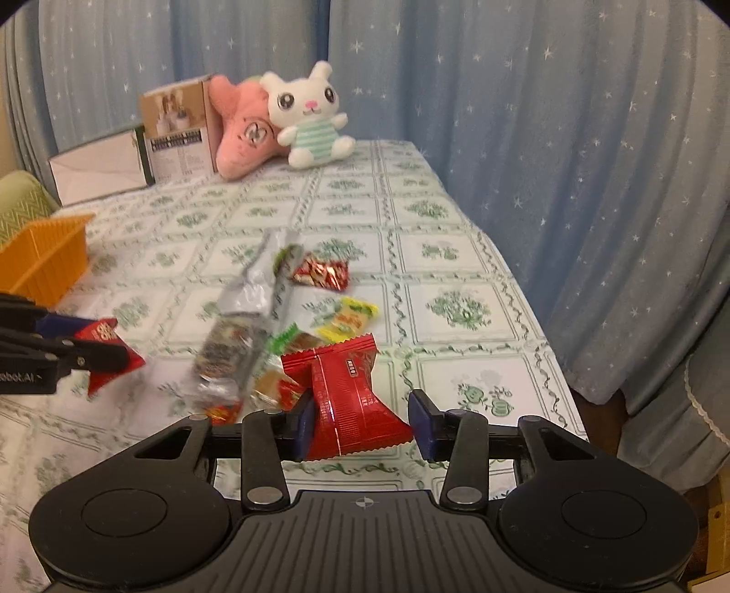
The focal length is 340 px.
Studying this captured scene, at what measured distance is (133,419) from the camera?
19.2cm

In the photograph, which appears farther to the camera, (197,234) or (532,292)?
(532,292)

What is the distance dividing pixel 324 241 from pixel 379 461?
9.36 inches

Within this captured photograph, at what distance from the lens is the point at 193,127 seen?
474mm

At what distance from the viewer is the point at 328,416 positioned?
0.411 feet

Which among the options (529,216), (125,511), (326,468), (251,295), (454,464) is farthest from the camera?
(529,216)

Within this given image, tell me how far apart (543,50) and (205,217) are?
720 mm

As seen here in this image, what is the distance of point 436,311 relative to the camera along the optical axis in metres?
0.272

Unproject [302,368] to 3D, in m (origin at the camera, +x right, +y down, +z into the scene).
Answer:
(-0.027, 0.023, 0.147)

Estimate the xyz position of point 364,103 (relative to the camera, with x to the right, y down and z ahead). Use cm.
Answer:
(0.1, -44.8, 62.1)

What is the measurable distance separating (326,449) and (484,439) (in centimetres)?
6.5

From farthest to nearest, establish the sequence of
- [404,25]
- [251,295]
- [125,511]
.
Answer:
[404,25] > [251,295] > [125,511]

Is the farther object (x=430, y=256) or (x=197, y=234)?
(x=197, y=234)

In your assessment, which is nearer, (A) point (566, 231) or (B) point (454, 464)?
(B) point (454, 464)

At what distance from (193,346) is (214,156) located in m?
0.442

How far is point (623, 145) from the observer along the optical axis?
56.0 centimetres

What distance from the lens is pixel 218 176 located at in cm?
52.0

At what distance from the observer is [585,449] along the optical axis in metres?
0.066

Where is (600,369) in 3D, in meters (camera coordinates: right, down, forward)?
(0.792, 0.179, 0.938)

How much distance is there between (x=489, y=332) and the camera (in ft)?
0.835

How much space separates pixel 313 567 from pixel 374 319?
0.230 meters

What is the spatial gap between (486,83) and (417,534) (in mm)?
802

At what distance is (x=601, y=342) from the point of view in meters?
0.906
